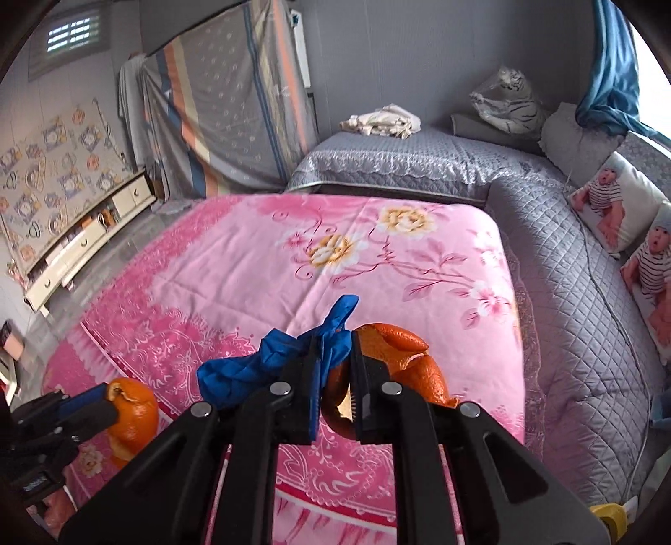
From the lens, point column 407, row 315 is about 27.6 cm away.
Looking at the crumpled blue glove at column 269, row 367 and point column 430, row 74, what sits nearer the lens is the crumpled blue glove at column 269, row 367.
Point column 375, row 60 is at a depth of 146.8 cm.
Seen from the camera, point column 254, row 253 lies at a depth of 41.1 cm.
